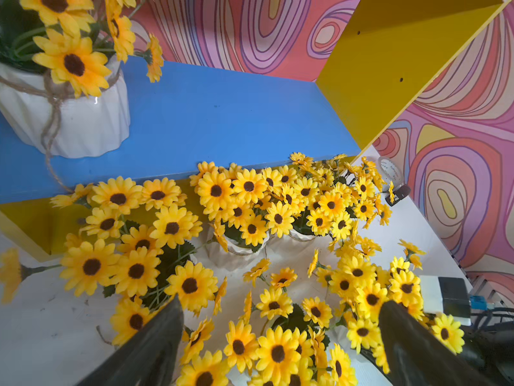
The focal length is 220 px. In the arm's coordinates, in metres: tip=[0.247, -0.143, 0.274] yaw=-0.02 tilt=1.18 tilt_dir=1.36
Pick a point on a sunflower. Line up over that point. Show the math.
Sunflower: at (194, 282)
Where the gripper would land: (224, 339)
Offset right in the image ≈ -0.032 m
Offset up in the image ≈ 0.038 m
Image right, in the arm's axes = (cos(yaw), sin(yaw)) = (cos(-0.02), sin(-0.02)) = (1.000, -0.020)
Image up, in the arm's axes = (-sin(yaw), cos(yaw)) = (0.020, 1.000)
Move = offset right × image right + offset up × image up = -0.032 × (1.000, -0.020) + 0.038 × (0.020, 1.000) = (-0.031, 0.039) m
New position = tip + move = (0.247, -0.143) + (-0.031, 0.039) = (0.216, -0.104) m
Length of the move = √((-0.031)² + 0.039²) = 0.050 m
Lined up already (within 0.02 m)? 0.050 ≥ 0.02, so no
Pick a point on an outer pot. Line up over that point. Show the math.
Outer pot: at (93, 133)
Where the gripper would land: (224, 339)
Offset right in the image ≈ -0.148 m
Offset up in the image ≈ 0.140 m
Image right, in the arm's axes = (cos(yaw), sin(yaw)) = (cos(-0.02), sin(-0.02)) = (1.000, -0.020)
Image up, in the arm's axes = (-sin(yaw), cos(yaw)) = (0.020, 1.000)
Move = offset right × image right + offset up × image up = -0.148 × (1.000, -0.020) + 0.140 × (0.020, 1.000) = (-0.145, 0.143) m
New position = tip + move = (0.247, -0.143) + (-0.145, 0.143) = (0.102, 0.000) m
Length of the move = √((-0.145)² + 0.143²) = 0.204 m
Lined up already (within 0.02 m)? 0.204 ≥ 0.02, so no
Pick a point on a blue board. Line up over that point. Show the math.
Blue board: at (258, 117)
Where the gripper would land: (224, 339)
Offset right in the image ≈ 0.010 m
Offset up in the image ≈ 0.289 m
Image right, in the arm's axes = (cos(yaw), sin(yaw)) = (cos(-0.02), sin(-0.02)) = (1.000, -0.020)
Image up, in the arm's axes = (-sin(yaw), cos(yaw)) = (0.020, 1.000)
Move = offset right × image right + offset up × image up = 0.010 × (1.000, -0.020) + 0.289 × (0.020, 1.000) = (0.016, 0.289) m
New position = tip + move = (0.247, -0.143) + (0.016, 0.289) = (0.263, 0.146) m
Length of the move = √(0.016² + 0.289²) = 0.289 m
Lined up already (within 0.02 m)? 0.289 ≥ 0.02, so no
